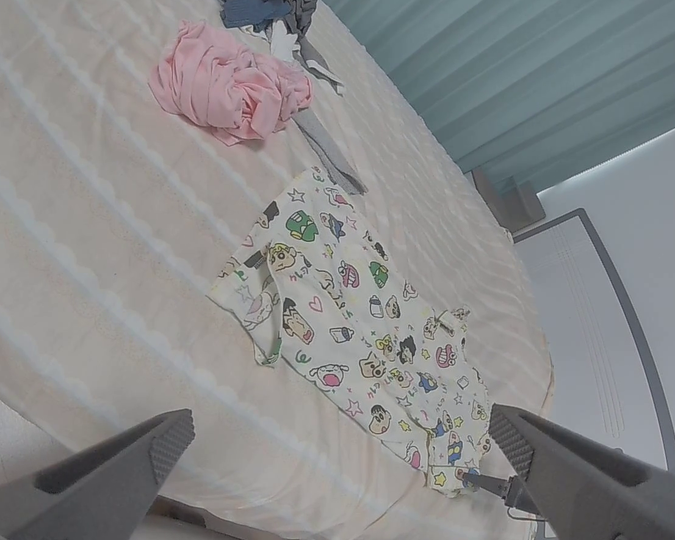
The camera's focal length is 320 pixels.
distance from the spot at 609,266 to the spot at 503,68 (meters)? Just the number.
1.06

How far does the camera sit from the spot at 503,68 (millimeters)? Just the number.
1266

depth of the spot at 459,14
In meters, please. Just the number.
1.14

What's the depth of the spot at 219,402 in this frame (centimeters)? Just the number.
29

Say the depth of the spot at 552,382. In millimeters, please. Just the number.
906

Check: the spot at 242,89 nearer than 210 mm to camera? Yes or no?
no

